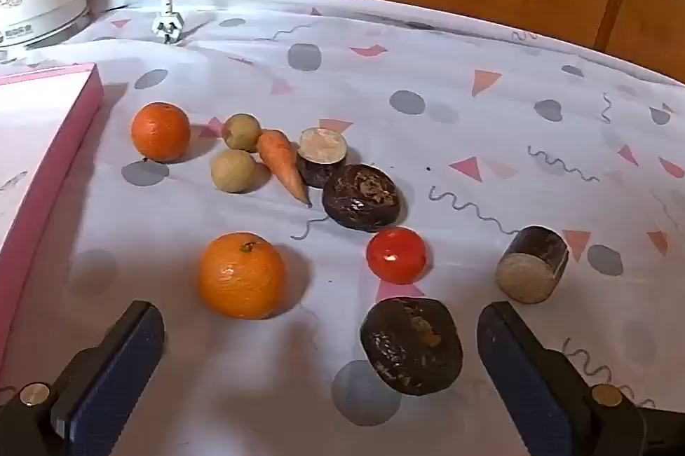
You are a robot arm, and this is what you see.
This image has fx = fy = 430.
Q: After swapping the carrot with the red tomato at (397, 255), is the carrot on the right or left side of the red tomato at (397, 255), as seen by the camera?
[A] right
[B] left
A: A
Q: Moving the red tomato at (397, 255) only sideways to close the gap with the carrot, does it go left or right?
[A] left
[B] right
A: A
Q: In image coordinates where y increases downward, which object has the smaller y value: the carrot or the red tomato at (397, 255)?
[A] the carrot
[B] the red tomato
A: A
